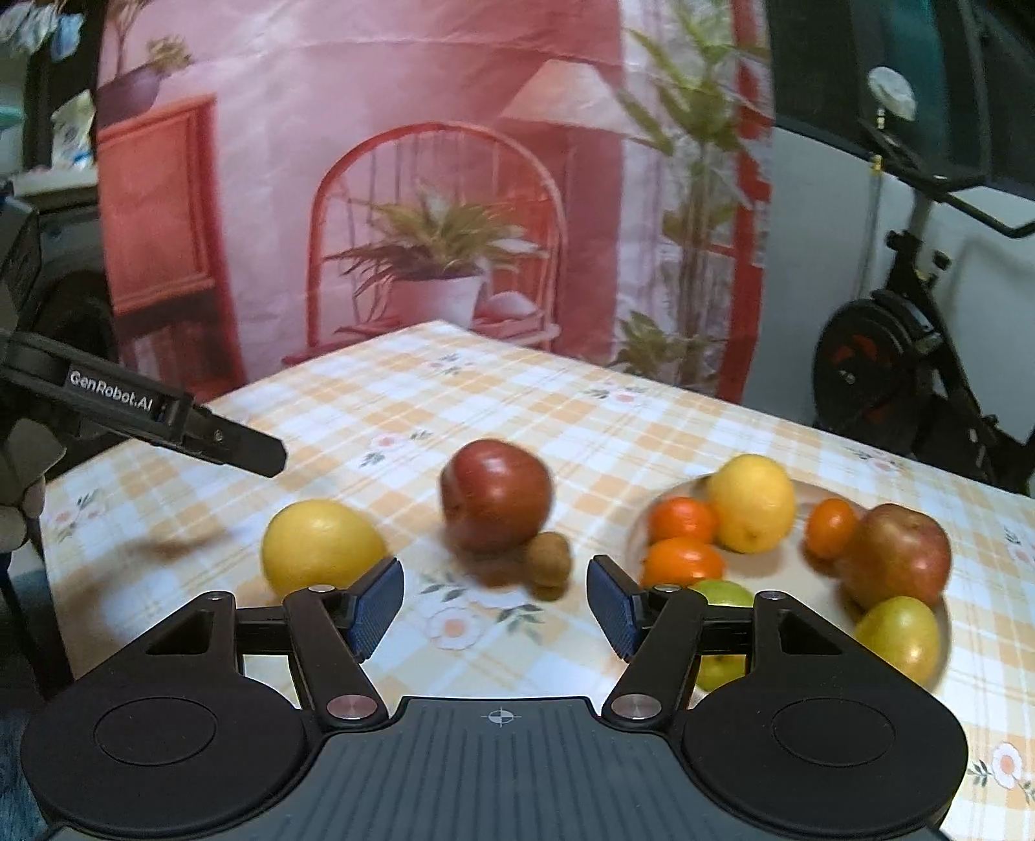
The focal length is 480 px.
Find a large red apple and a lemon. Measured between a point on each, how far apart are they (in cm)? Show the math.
Large red apple: pixel (497, 491), depth ~ 23.5 cm
Lemon: pixel (752, 491), depth ~ 22.8 cm
Difference across the image ~ 13.4 cm
Depth difference = 23.5 - 22.8 = 0.7 cm
Total distance = sqrt(difference across the image**2 + depth difference**2) = sqrt(13.4**2 + 0.7**2) = 13.4 cm
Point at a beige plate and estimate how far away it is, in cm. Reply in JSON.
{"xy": [784, 567], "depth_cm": 23.5}
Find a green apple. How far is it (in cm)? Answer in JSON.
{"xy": [720, 669], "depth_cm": 14.7}
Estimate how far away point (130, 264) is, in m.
0.52
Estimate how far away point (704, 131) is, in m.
0.69
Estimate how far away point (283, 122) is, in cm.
51.4
